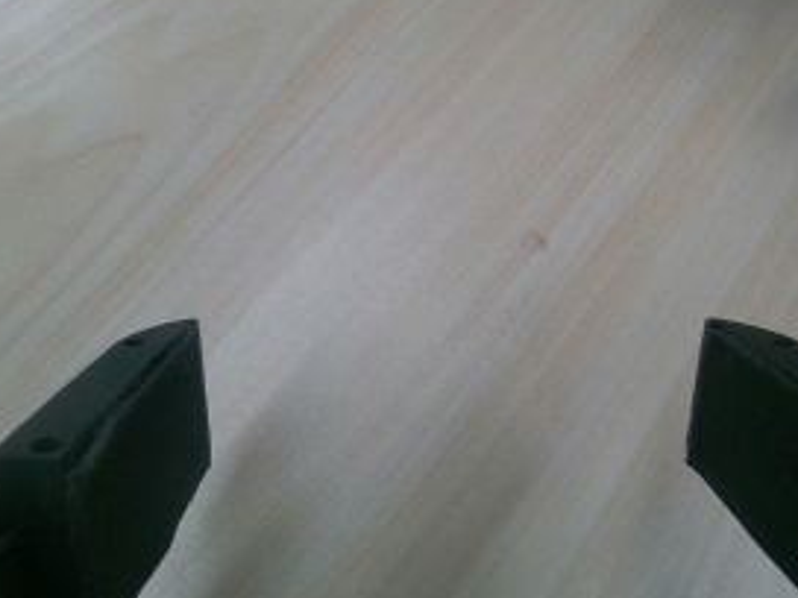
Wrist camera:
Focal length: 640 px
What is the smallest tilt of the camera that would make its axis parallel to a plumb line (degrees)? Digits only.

23

